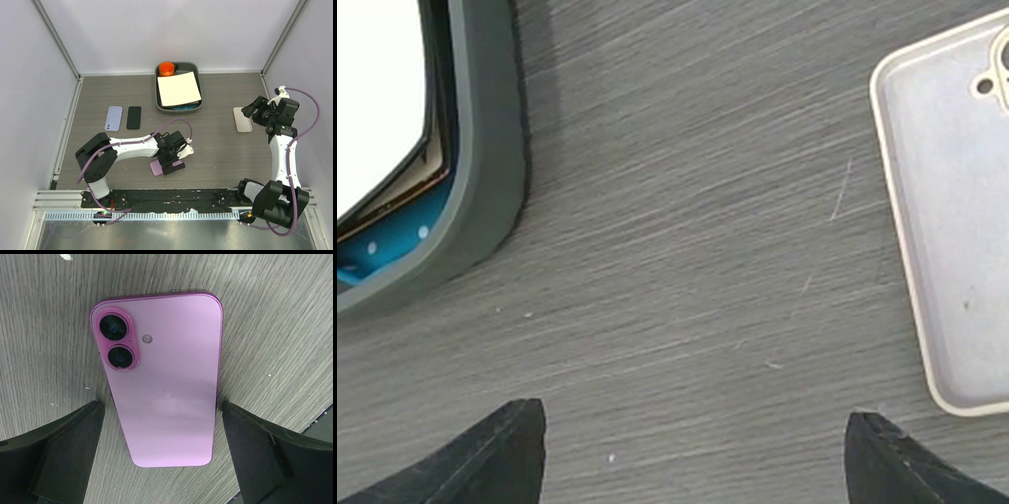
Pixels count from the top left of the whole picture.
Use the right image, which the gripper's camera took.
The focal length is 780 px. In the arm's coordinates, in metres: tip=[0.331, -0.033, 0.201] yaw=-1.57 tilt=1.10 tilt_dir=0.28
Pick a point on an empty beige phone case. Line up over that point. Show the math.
Empty beige phone case: pixel (1006, 213)
Where the gripper would land: (920, 440)
Offset right in the picture ≈ 0.038 m
Offset up in the picture ≈ 0.086 m
Picture right, in the arm's axes = (cos(yaw), sin(yaw)) = (cos(-1.57), sin(-1.57)) = (0.001, -1.000)
Picture up, in the arm's axes = (-sin(yaw), cos(yaw)) = (1.000, 0.001)
Move = offset right × picture right + offset up × picture up = 0.038 × (0.001, -1.000) + 0.086 × (1.000, 0.001) = (0.086, -0.038) m
Target = tip + move = (0.331, -0.033) + (0.086, -0.038) = (0.417, -0.071) m
Distance to move = √(0.086² + (-0.038)²) = 0.094 m
Lined up to begin with (within 0.02 m)? 0.094 ≥ 0.02, so no
